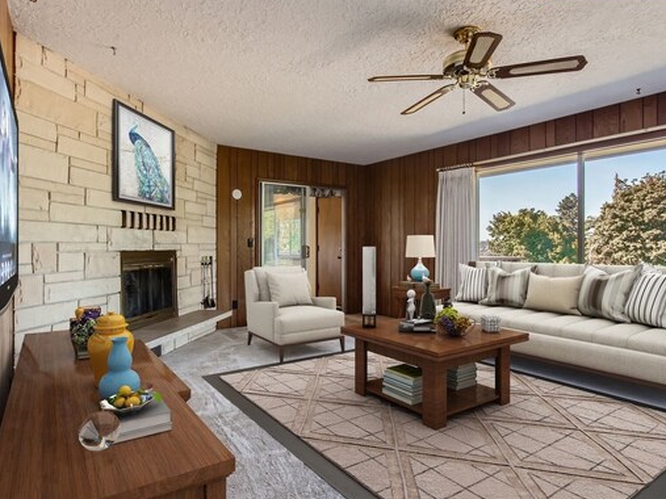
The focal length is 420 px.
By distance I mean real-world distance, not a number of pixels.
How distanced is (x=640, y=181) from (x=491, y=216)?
5.15 ft

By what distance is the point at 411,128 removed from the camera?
4782 millimetres

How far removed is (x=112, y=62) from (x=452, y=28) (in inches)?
92.5

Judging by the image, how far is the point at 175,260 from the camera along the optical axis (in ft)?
14.5

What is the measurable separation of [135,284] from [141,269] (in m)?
0.15

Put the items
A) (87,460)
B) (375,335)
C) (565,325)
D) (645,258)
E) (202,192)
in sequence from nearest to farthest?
(87,460) → (375,335) → (565,325) → (645,258) → (202,192)

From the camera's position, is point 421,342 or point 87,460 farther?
point 421,342

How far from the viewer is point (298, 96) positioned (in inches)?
146

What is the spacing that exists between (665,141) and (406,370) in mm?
3269

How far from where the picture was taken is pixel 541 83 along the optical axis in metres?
3.47

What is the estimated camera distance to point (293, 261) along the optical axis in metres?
7.12

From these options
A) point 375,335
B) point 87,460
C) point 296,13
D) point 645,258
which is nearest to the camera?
point 87,460

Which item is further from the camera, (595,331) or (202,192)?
(202,192)

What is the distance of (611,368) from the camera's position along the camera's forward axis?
3050 millimetres

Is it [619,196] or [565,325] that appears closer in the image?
[565,325]

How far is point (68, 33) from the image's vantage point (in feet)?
8.45

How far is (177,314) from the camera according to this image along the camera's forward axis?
4389mm

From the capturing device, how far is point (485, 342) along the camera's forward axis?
8.71 feet

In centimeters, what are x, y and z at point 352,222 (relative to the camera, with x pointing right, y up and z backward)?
(32, 44, -689)

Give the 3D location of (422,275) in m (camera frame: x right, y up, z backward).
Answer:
(1.07, -0.31, -5.12)

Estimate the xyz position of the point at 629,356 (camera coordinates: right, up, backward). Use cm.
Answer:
(204, -73, -296)

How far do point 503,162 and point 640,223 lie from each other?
1.55 meters

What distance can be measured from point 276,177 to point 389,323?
134 inches
